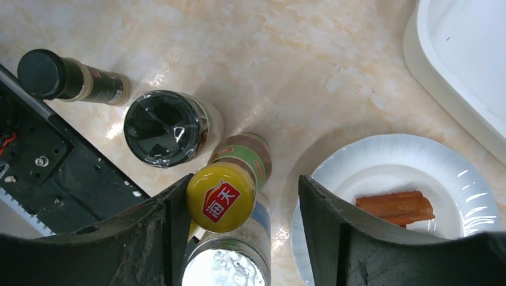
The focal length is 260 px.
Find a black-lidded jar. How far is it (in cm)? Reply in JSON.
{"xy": [55, 77], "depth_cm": 20.7}
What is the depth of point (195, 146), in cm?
19.9
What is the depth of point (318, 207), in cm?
10.4
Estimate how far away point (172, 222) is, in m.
0.10
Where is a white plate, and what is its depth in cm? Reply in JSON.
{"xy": [392, 163], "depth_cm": 26.7}
